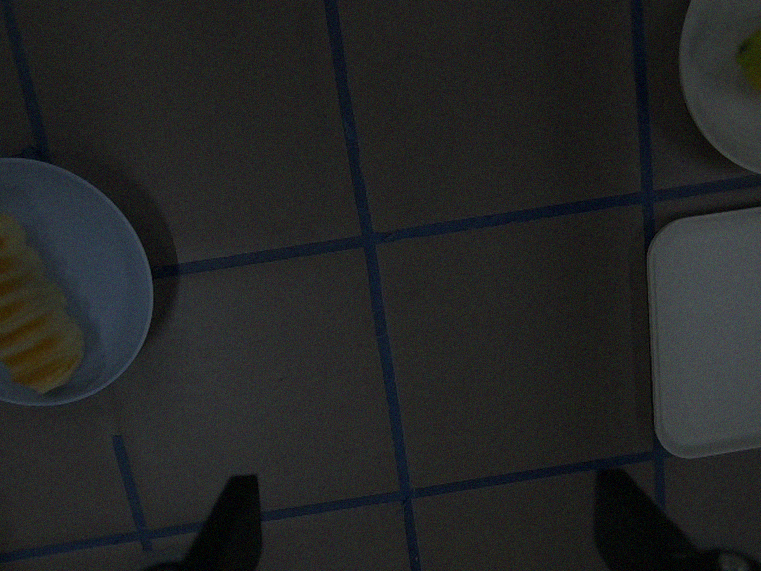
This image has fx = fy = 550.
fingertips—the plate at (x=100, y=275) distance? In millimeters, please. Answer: 394mm.
